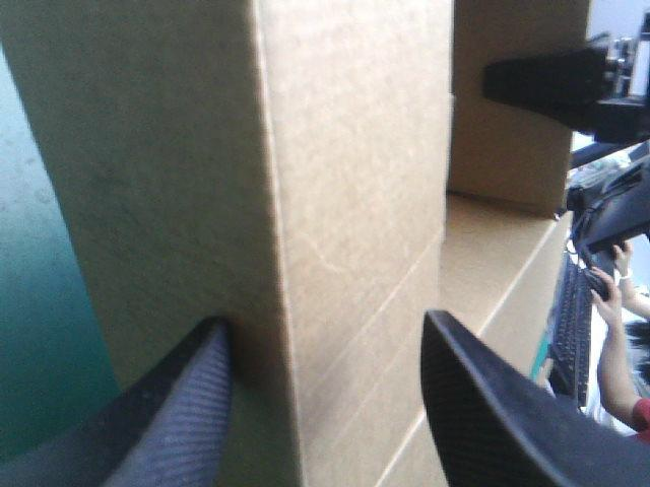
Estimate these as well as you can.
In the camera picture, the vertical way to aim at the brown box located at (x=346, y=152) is up.
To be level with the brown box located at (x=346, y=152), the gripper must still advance 1.2 centimetres.
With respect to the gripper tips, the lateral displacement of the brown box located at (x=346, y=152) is 0.4 centimetres right.
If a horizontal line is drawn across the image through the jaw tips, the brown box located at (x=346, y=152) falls above it.
